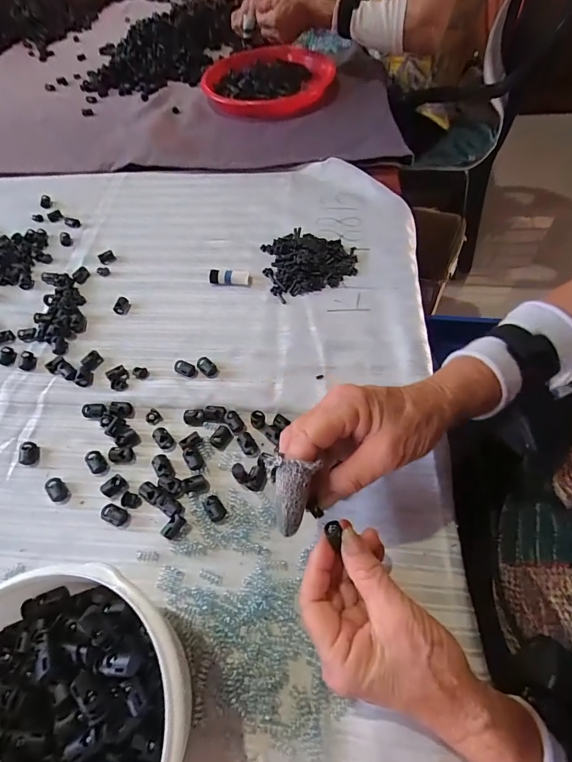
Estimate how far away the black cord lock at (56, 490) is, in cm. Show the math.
Edges: (50, 478), (64, 502)
Physical span ≈ 2.4 cm
Span in the image = √((64 - 50)² + (502 - 478)²) = 28 px
Focal length ≈ 380 px
Depth = focal length × physical span / span in the image = 380 × 2.4 / 28 = 32.6 cm
